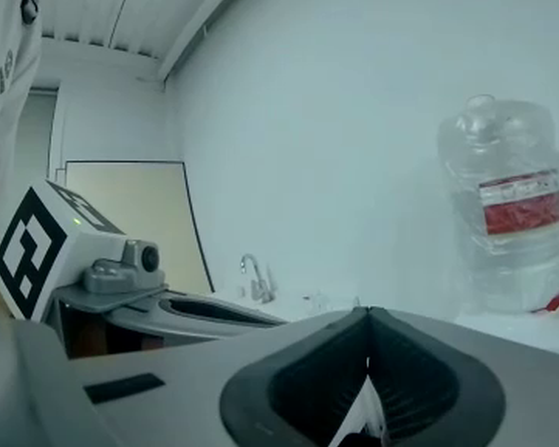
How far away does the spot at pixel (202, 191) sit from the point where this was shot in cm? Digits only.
172.5

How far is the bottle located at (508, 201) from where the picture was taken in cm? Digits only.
26.3

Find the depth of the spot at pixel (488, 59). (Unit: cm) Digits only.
36.5

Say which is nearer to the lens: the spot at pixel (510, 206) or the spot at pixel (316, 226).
spot at pixel (510, 206)

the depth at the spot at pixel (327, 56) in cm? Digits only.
78.3

